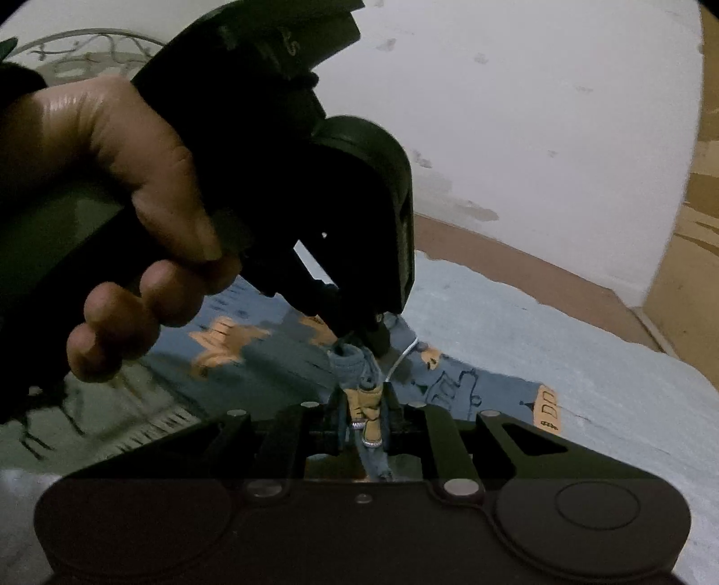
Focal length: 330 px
**Question:** Of the two, the spot at column 525, row 415 and the spot at column 600, row 515, which is closest to the camera?
**Answer:** the spot at column 600, row 515

**Question:** How much is the distance from the spot at column 509, row 317 to the spot at column 600, row 515? No need to be exact.
**Answer:** 41 cm

**Question:** closer one? the spot at column 472, row 45 / the spot at column 509, row 317
**Answer:** the spot at column 509, row 317

**Question:** Tell me the distance from the viewpoint to the spot at column 339, row 78. No need to be exact.
**Answer:** 122 cm

**Question:** From the camera, how far is the spot at column 133, row 367? No need to be exact.
**Answer:** 20 cm

**Question:** What's the camera depth reading for the spot at column 463, row 122? No need to be exact.
**Answer:** 112 cm

**Question:** I need the actual distance from the spot at column 472, row 45 to the spot at column 525, row 415, not the on-screen one. No need to be exact.
**Answer:** 137 cm

**Question:** What's the distance between the spot at column 133, row 367 and the spot at column 339, row 78? No need to be exact.
**Answer:** 147 cm

